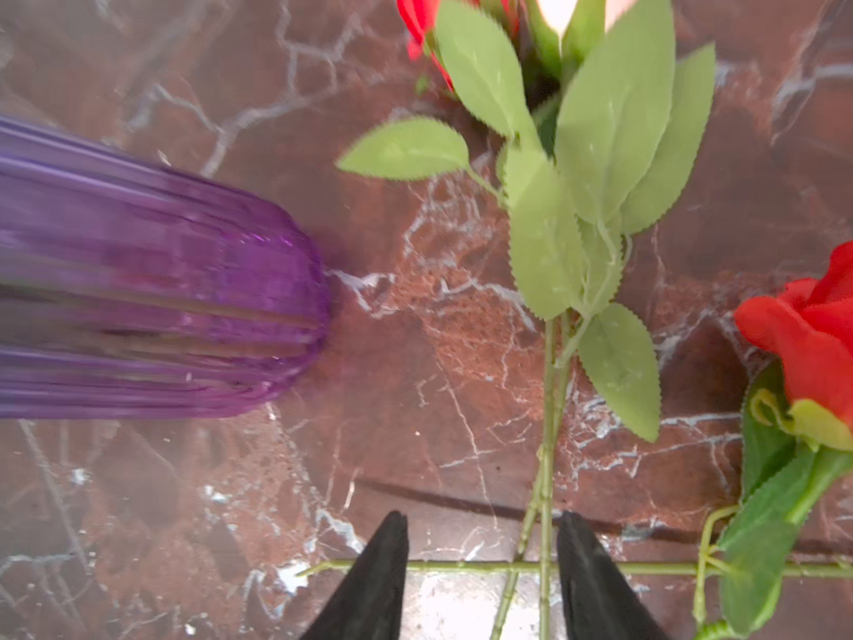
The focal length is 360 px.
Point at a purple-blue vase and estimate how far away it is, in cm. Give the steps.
Pixel: (156, 292)
Edges: (154, 166), (154, 417)
Span in the image = 417 - 166 = 251 px
Physical span ≈ 8.9 cm
Depth = focal length × physical span / span in the image = 360 × 8.9 / 251 = 12.8 cm
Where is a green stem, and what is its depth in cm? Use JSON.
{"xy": [458, 567], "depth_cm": 17.0}
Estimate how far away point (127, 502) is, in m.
0.226
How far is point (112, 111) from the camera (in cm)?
25.7
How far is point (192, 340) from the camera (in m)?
0.134
